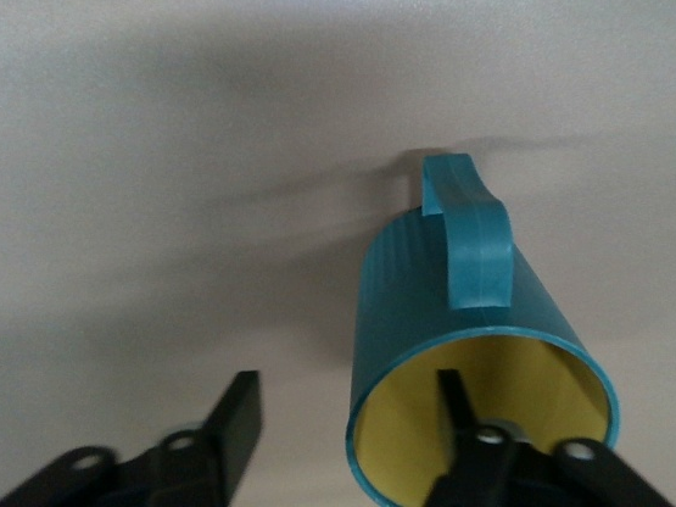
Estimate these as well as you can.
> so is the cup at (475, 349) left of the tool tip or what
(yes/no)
no
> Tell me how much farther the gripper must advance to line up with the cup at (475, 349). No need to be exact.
0.04 meters
